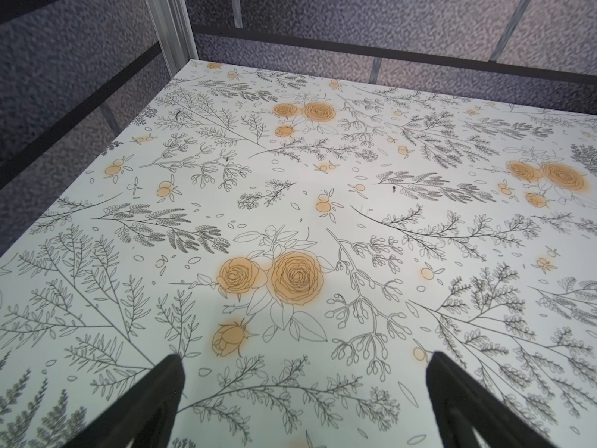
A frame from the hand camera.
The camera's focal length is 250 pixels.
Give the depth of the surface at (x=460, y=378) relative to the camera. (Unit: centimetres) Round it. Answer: about 8 centimetres
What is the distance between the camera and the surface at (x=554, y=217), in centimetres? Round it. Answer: about 22 centimetres
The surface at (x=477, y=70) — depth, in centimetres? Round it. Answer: about 34 centimetres
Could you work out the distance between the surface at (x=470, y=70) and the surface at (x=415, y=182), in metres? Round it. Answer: about 0.23 metres
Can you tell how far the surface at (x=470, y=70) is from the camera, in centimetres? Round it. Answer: about 35 centimetres
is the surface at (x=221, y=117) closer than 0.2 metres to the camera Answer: no
